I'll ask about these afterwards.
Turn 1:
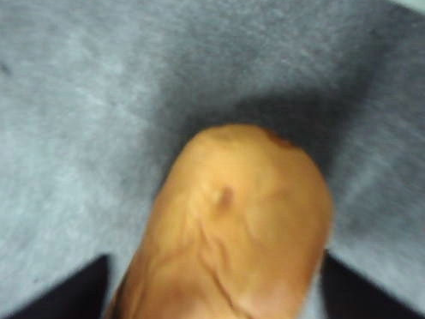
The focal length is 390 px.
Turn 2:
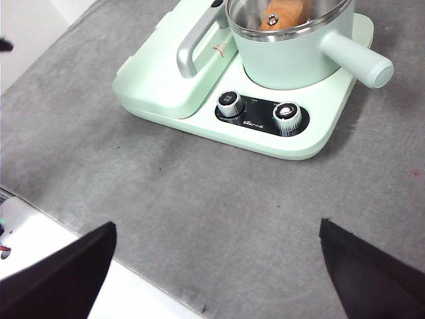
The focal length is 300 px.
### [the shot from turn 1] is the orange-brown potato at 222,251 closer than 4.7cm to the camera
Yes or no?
no

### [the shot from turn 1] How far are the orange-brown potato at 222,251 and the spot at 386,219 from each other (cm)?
approx 7.1cm

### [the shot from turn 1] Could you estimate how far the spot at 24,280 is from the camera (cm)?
I'd estimate 15.5cm.

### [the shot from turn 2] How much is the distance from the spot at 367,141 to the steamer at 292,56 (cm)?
It comes to 15.0cm.

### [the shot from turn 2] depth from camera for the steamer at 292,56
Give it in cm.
Maybe 36.2cm.

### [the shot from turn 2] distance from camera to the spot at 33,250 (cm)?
That's 46.6cm.

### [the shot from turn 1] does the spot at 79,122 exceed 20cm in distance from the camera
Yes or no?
no

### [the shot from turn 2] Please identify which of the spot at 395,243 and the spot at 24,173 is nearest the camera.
The spot at 395,243, I think.

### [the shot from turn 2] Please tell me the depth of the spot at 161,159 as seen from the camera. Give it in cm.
The camera is 48.8cm from the spot at 161,159.

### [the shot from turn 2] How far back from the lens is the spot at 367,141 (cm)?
About 39.5cm from the camera.

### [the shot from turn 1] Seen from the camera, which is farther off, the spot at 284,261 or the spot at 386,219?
I'd go with the spot at 386,219.

